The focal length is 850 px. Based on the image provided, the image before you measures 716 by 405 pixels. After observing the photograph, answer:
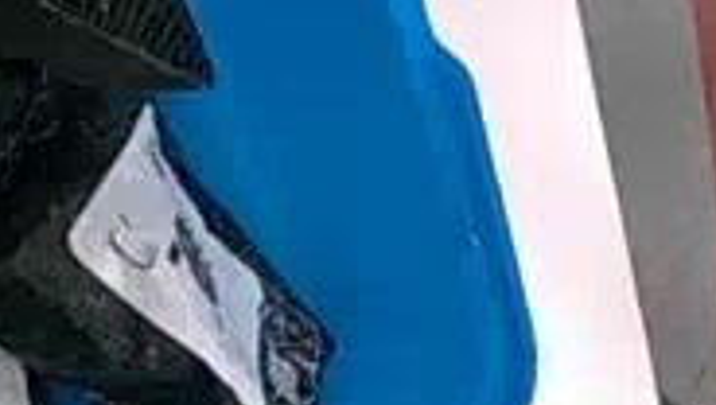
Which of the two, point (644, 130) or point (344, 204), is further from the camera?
point (644, 130)

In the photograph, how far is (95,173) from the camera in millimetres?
189

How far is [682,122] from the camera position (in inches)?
90.28

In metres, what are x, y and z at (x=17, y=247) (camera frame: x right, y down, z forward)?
(-0.064, 0.009, 0.173)

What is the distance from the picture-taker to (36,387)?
0.650 feet

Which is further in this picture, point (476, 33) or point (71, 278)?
point (476, 33)

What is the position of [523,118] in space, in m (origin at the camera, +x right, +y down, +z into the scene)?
(0.077, -0.039, 0.388)

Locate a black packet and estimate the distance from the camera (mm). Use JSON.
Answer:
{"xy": [169, 278], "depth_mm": 197}

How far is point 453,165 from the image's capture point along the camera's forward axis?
24.4 cm

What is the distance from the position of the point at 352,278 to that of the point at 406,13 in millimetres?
90

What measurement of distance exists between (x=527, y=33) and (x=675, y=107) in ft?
6.711

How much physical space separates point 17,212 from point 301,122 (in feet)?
0.321

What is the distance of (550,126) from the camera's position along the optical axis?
40.3 centimetres

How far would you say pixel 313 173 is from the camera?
265mm

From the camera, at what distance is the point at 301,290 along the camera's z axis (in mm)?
286

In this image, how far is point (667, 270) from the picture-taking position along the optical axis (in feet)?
7.491

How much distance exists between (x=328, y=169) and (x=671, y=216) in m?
2.200

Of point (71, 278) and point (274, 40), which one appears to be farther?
point (274, 40)
